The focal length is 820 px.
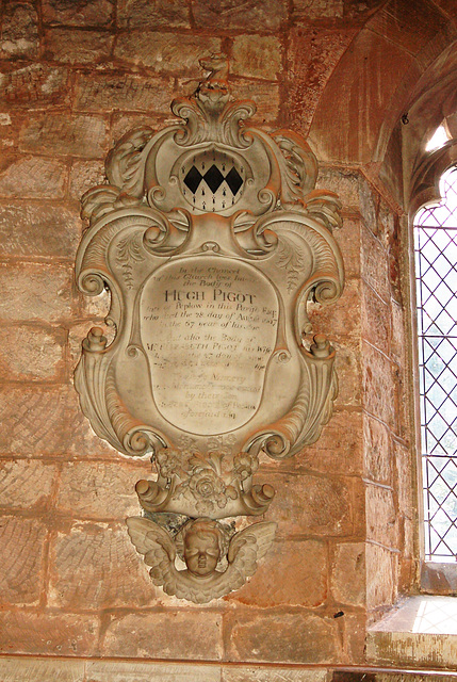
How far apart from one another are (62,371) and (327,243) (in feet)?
3.65

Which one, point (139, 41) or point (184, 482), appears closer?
point (184, 482)

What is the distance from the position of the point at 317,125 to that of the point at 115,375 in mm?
1365

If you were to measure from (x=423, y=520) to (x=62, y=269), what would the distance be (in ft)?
6.34

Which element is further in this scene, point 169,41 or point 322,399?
point 169,41

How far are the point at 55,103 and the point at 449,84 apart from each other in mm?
1893

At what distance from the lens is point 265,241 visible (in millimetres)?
3072

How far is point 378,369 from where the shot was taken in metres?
3.36

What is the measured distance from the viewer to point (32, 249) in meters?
3.22

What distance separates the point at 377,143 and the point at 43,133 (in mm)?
1393

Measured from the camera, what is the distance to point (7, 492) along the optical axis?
2.96 m

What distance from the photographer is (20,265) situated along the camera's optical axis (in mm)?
3201

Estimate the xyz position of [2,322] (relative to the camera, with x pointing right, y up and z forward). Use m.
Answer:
(-0.87, 0.07, 3.14)

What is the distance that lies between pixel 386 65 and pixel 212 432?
5.94ft

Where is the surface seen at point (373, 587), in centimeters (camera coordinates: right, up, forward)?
(53, -90, 299)

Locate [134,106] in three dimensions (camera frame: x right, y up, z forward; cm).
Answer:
(-39, 97, 339)

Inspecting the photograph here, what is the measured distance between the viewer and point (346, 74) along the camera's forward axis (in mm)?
3498

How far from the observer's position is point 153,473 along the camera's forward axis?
9.78 feet

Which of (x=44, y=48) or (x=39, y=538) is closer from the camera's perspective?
(x=39, y=538)

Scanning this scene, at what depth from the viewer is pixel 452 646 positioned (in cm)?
284

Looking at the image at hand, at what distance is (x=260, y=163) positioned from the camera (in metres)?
3.17
